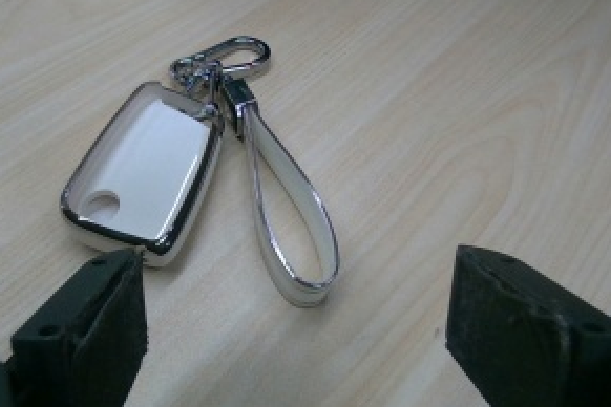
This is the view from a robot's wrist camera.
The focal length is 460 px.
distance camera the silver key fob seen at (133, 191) Around 14.9 centimetres.
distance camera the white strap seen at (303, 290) Around 13.8 centimetres.
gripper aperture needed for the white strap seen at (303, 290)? I'd say 2.3 centimetres.
